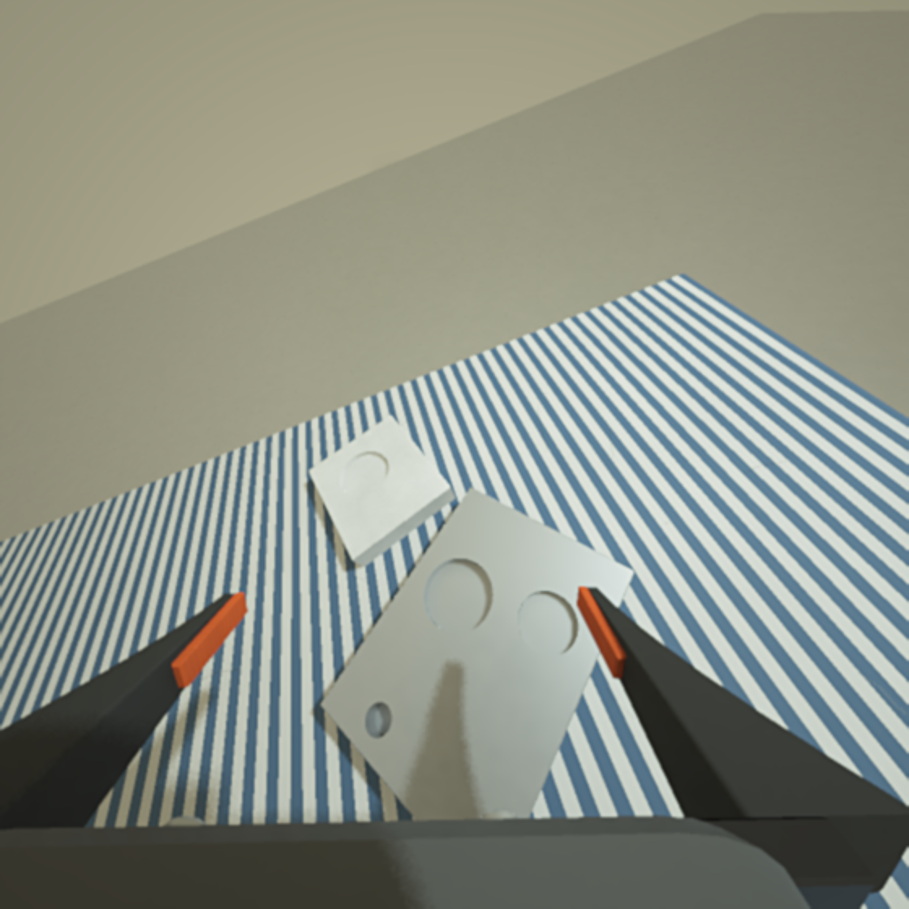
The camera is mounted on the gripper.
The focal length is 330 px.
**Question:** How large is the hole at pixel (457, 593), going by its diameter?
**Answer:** 1.5 inches.

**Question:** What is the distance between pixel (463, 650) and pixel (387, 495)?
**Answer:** 4.0 inches.

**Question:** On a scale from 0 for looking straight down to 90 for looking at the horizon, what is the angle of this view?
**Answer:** 36°.

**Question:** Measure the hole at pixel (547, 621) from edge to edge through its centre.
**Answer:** 1.1 inches.

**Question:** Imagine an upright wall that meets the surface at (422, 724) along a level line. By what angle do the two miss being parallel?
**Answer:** 90°.

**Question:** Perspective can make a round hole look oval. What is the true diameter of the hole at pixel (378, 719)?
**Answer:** 0.5 inches.

